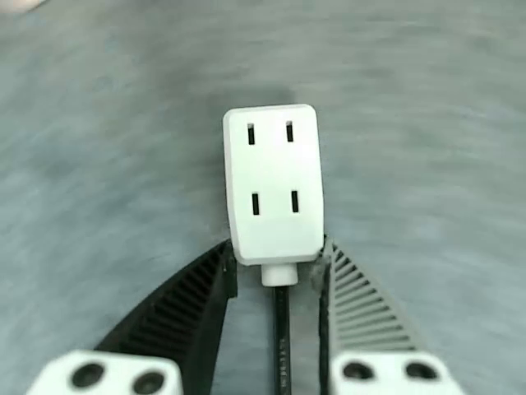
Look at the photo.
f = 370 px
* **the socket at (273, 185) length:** 5.1 cm.
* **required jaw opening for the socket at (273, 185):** 3.1 cm.
